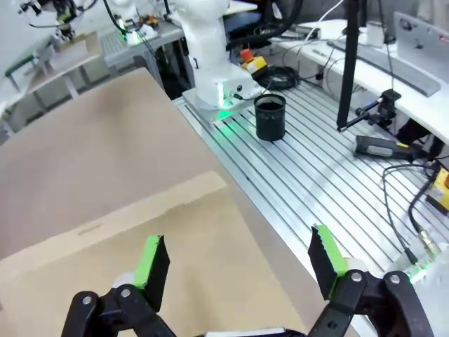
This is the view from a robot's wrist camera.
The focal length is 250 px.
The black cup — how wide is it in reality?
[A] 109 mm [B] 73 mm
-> B
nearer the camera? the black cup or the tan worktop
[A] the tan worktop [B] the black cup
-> A
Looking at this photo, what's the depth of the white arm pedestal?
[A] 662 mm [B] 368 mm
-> A
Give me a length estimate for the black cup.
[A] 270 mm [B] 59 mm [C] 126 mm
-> C
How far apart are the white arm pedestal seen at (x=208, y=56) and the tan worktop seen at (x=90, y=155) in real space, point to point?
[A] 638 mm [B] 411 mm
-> B
